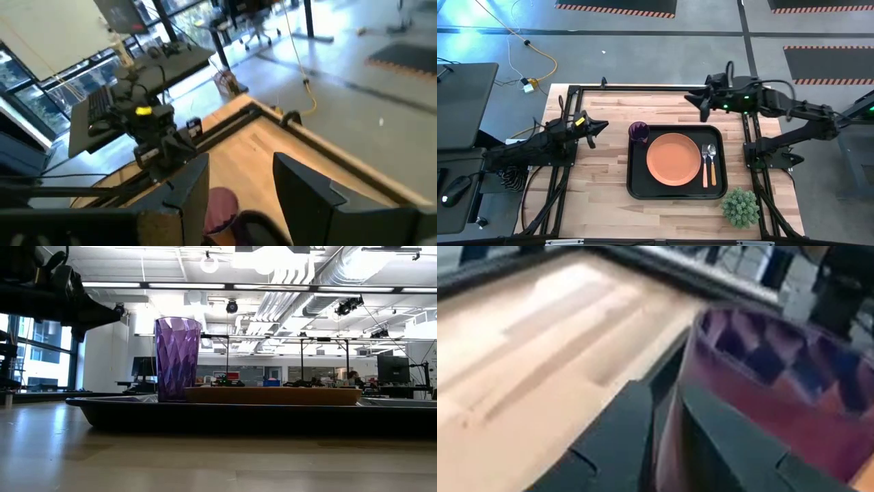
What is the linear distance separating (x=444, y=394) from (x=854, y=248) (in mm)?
525

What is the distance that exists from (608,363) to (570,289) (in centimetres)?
17.1

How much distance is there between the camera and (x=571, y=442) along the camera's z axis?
0.402 metres

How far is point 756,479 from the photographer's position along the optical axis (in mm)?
70

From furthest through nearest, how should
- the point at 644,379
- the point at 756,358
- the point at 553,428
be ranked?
the point at 644,379 → the point at 553,428 → the point at 756,358

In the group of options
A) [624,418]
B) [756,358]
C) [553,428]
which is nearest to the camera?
[624,418]

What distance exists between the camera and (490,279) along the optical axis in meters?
0.590

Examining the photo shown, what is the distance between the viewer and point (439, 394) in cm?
39.6

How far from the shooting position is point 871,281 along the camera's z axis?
70.7cm

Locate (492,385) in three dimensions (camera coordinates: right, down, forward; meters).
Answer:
(-0.129, 0.013, 0.427)

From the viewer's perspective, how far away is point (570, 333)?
1.816ft

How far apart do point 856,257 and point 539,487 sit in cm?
70.2

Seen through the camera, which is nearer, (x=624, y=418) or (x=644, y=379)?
(x=624, y=418)

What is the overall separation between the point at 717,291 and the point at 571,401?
0.403m

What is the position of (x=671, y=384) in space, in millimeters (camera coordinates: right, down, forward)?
(14, 13, 519)

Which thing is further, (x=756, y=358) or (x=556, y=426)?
(x=556, y=426)

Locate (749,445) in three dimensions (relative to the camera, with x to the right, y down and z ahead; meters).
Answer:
(0.013, 0.010, 0.079)

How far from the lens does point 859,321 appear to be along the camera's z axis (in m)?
0.768

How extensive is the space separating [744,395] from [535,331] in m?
0.363

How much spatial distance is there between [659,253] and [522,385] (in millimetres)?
483

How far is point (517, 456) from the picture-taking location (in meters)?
0.368

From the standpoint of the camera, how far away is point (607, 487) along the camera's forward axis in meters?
0.065
